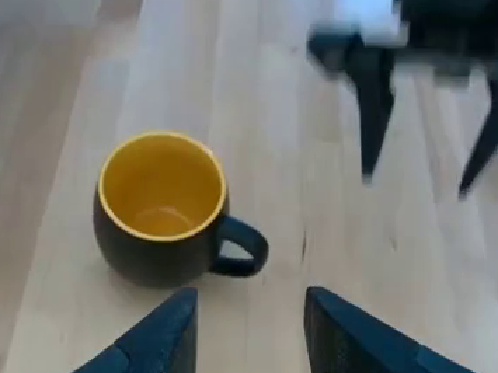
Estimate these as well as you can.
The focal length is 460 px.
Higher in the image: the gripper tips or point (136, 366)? the gripper tips
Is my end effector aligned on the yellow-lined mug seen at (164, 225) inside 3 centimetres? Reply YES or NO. NO
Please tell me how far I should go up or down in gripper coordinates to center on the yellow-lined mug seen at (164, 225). down 72 millimetres
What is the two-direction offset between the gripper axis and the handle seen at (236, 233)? right 9 millimetres, then down 59 millimetres
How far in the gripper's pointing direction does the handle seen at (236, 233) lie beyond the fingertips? 201 millimetres
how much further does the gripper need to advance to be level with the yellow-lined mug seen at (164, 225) 254 millimetres
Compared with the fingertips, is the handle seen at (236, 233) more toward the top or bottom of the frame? top
